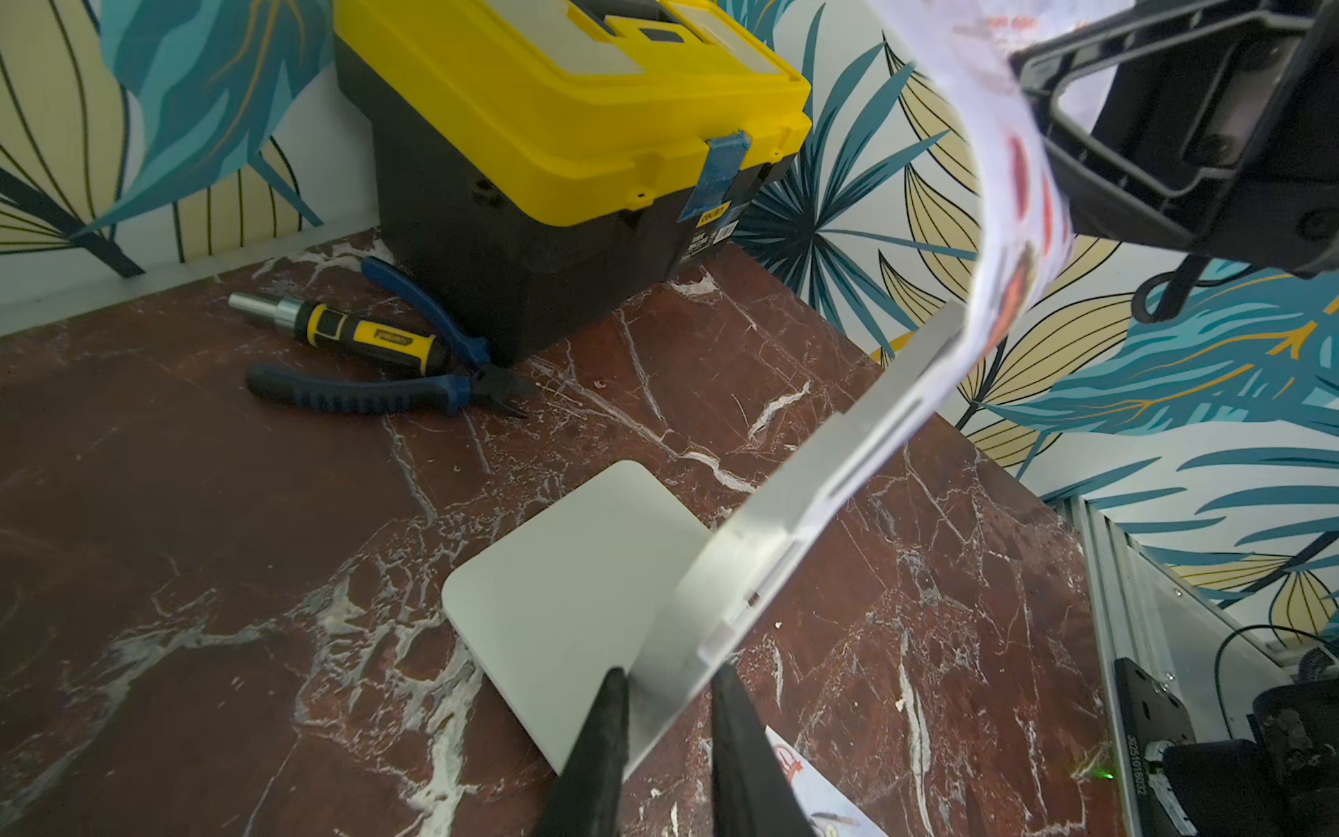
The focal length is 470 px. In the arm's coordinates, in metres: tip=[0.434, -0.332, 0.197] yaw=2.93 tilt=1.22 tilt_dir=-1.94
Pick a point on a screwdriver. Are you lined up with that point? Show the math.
Screwdriver: at (340, 330)
Going straight down, the gripper lands at: (669, 682)
Offset right in the picture ≈ -0.150 m
Offset up in the picture ≈ 0.196 m
Picture right, in the arm's axes = (cos(yaw), sin(yaw)) = (cos(2.93), sin(2.93)) = (-0.978, 0.210)
Picture up, in the arm's axes = (-sin(yaw), cos(yaw)) = (-0.210, -0.978)
Move = offset right × picture right + offset up × picture up = -0.150 × (-0.978, 0.210) + 0.196 × (-0.210, -0.978) = (0.106, -0.223) m
Goal = tip + move = (0.434, -0.332) + (0.106, -0.223) = (0.540, -0.555) m
Distance to move = √(0.106² + (-0.223)²) = 0.247 m
Lined up (within 0.02 m)? 0.247 ≥ 0.02, so no
